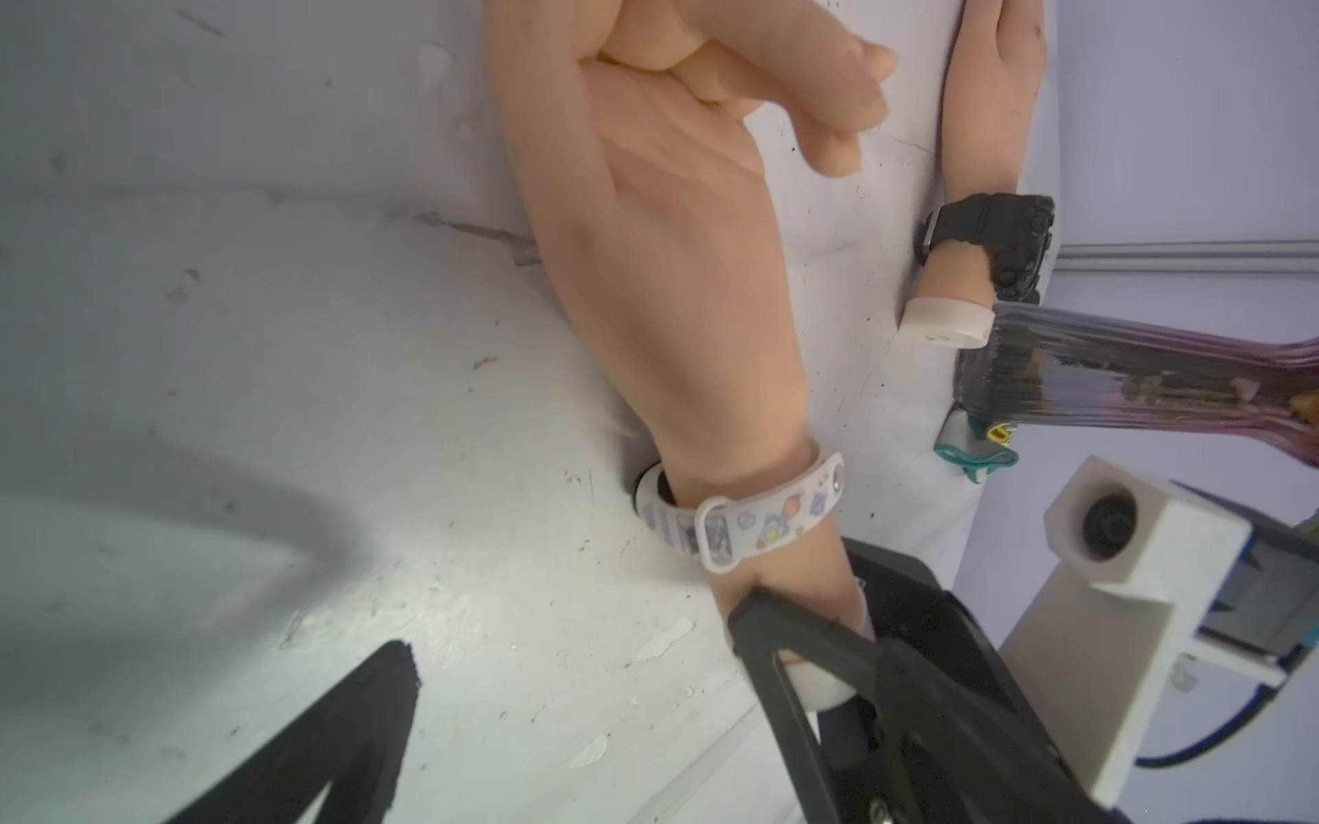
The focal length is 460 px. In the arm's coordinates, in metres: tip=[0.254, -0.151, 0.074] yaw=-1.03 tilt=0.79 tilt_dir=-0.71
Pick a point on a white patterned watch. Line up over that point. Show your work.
White patterned watch: pixel (730, 530)
Spot straight below the gripper: (510, 553)
Gap right in the picture ≈ 0.039 m
Gap up in the picture ≈ 0.012 m
Picture right, in the arm's axes = (cos(yaw), sin(yaw)) = (cos(-1.03), sin(-1.03)) = (0.515, -0.857)
Picture up, in the arm's axes = (-sin(yaw), cos(yaw)) = (0.857, 0.515)
Move = gap right × picture right + gap up × picture up = 0.039 × (0.515, -0.857) + 0.012 × (0.857, 0.515) = (0.030, -0.027) m
Target = tip + move = (0.254, -0.151) + (0.030, -0.027) = (0.284, -0.178) m
Length of the move = √(0.030² + (-0.027)²) = 0.040 m
Lined up to begin with (within 0.02 m)? 0.040 ≥ 0.02, so no
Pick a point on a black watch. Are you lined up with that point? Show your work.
Black watch: pixel (1005, 224)
Spot straight below the gripper: (510, 553)
Gap right in the picture ≈ 0.273 m
Gap up in the picture ≈ 0.102 m
Picture right, in the arm's axes = (cos(yaw), sin(yaw)) = (cos(-1.03), sin(-1.03)) = (0.515, -0.857)
Picture up, in the arm's axes = (-sin(yaw), cos(yaw)) = (0.857, 0.515)
Move = gap right × picture right + gap up × picture up = 0.273 × (0.515, -0.857) + 0.102 × (0.857, 0.515) = (0.228, -0.181) m
Target = tip + move = (0.254, -0.151) + (0.228, -0.181) = (0.482, -0.332) m
Length of the move = √(0.228² + (-0.181)²) = 0.291 m
Lined up (within 0.02 m)? 0.291 ≥ 0.02, so no
